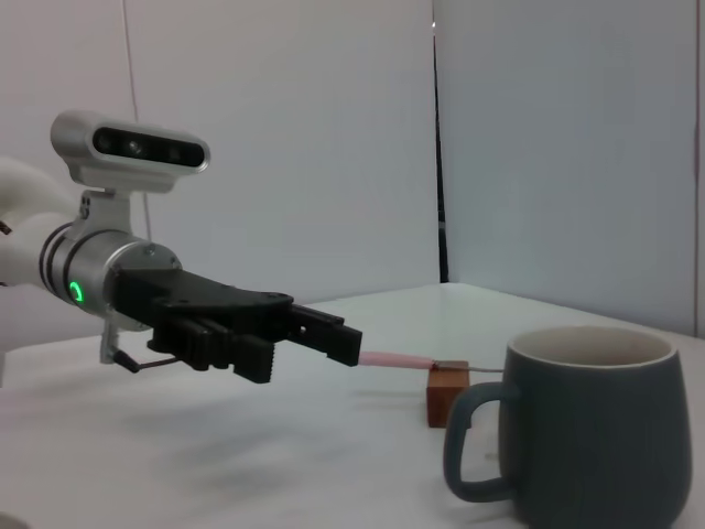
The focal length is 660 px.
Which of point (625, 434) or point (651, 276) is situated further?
point (651, 276)

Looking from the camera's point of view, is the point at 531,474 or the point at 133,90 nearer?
the point at 531,474

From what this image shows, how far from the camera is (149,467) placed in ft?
1.386

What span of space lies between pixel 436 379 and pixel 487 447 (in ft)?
0.203

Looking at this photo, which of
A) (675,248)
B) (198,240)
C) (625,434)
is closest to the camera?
(625,434)

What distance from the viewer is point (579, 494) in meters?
0.307

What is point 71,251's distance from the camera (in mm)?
418

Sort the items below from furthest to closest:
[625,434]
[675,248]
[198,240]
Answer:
[198,240] → [675,248] → [625,434]

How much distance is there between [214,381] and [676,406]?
388 mm

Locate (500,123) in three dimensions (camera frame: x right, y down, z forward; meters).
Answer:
(0.179, -0.181, 0.853)

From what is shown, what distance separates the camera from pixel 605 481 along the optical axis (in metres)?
0.303

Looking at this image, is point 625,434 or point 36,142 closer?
point 625,434

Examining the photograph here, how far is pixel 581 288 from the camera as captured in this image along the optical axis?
30.96 inches

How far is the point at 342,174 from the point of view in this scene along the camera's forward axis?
2.918 feet

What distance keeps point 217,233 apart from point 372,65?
0.302 metres

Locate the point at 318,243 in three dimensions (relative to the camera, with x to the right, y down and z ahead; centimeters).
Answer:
(-5.5, -3.1, 89.1)

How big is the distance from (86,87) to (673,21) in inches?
23.96

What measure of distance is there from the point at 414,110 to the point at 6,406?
0.616m

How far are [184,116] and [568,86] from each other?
0.444 meters

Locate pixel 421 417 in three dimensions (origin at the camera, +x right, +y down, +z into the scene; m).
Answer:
(0.044, 0.109, 0.483)

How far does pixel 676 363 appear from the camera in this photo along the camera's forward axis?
318mm

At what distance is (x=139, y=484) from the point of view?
0.400m

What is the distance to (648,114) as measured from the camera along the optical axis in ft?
2.213
